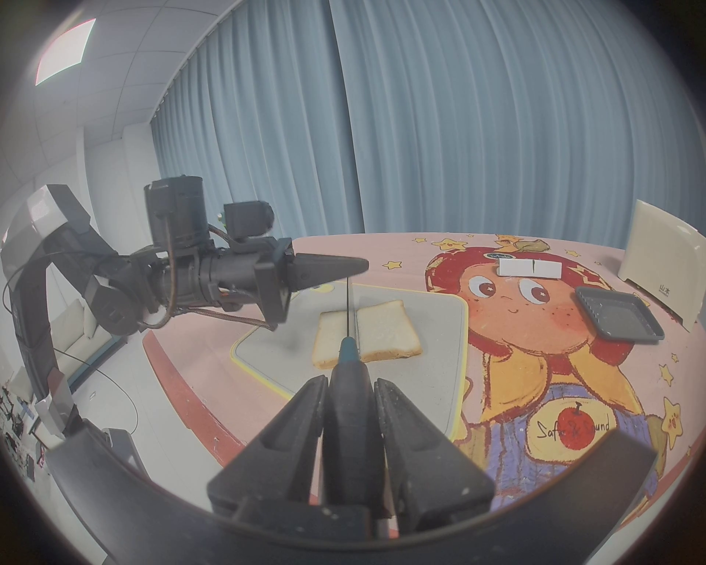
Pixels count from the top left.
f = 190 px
How far away from the viewer does the pale cutting board at <435, 323> sit (cm)? Digits only.
Answer: 20.2
Which one is deeper in the image, the spot at pixel <408, 295> or the slice at <390, 333>?
Answer: spot at pixel <408, 295>
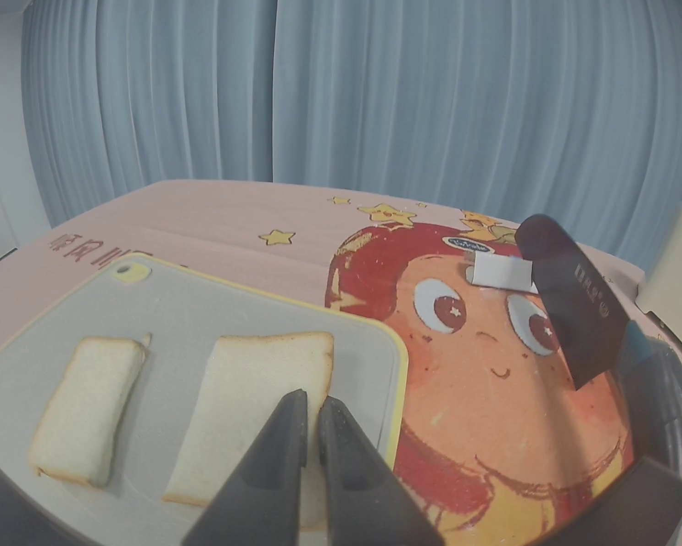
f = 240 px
How far away from the viewer does the spot at pixel <122, 378> sit (cm)? Digits only.
Answer: 7.8
Which one is deeper in the image, the spot at pixel <476, 449> or the spot at pixel <409, 280>?
Answer: spot at pixel <409, 280>
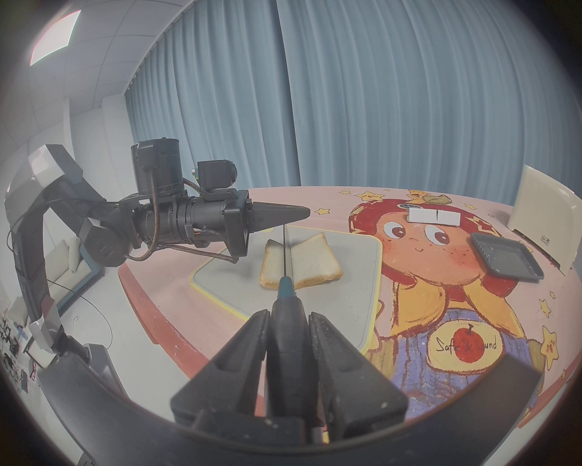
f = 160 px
How far away from the viewer does the grey cutting board at <243, 285> sit (cm)? Digits only.
Answer: 19.4
Which one is deeper in the image, the spot at pixel <346, 237> or the spot at pixel <364, 252>?
Answer: spot at pixel <346, 237>
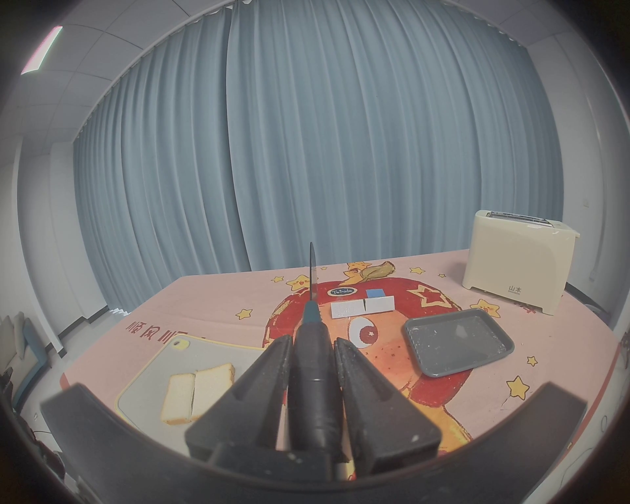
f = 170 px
How far away from the viewer does the bread at <196, 390> sit (cm)? Digits only.
Answer: 15.5
Which one is deeper in the image, the dark grey tray-like plate at <458, 340> or the knife at <312, 340>?
Answer: dark grey tray-like plate
